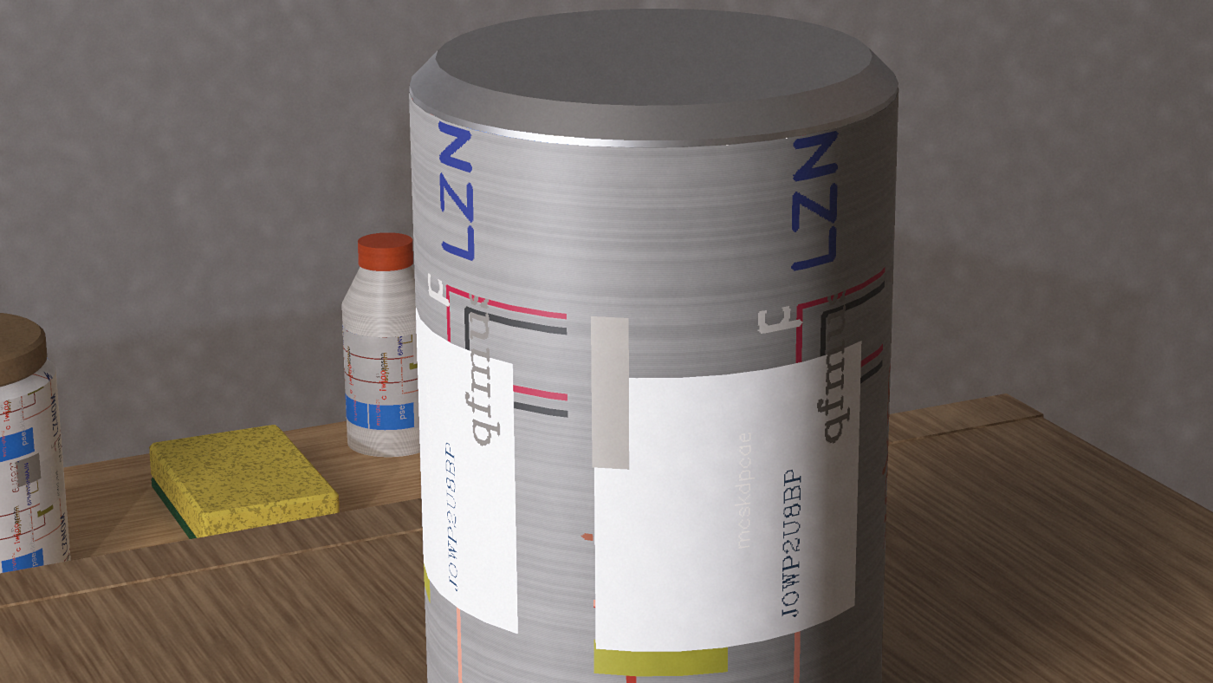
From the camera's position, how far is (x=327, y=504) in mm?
1354

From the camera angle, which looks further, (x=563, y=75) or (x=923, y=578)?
(x=923, y=578)

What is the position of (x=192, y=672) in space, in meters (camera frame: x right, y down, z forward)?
(-0.070, 0.056, 0.454)

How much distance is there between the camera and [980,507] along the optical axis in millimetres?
521

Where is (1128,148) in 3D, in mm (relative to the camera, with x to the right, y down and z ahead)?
(617, -228, 3154)

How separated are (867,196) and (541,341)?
5.2cm

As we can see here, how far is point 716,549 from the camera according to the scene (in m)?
0.39

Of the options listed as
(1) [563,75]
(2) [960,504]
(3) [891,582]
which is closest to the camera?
(1) [563,75]

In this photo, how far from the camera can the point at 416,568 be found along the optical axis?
0.49 metres

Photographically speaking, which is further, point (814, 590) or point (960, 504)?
point (960, 504)

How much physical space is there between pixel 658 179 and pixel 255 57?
2327mm

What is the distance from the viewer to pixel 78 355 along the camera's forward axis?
2669mm

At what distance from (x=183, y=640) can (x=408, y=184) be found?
231.7 cm

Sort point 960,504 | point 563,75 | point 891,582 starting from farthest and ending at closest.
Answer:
point 960,504 → point 891,582 → point 563,75

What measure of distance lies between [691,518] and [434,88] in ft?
0.24

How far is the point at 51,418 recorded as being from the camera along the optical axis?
50.43 inches

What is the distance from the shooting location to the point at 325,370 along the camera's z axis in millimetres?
2790

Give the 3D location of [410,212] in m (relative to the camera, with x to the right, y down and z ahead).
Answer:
(-0.204, -0.134, 2.779)

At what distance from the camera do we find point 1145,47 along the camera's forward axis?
3.12 metres

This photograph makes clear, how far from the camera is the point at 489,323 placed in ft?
1.28

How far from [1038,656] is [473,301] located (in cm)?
13.0

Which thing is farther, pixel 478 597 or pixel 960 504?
pixel 960 504

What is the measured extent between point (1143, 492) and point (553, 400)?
0.18m
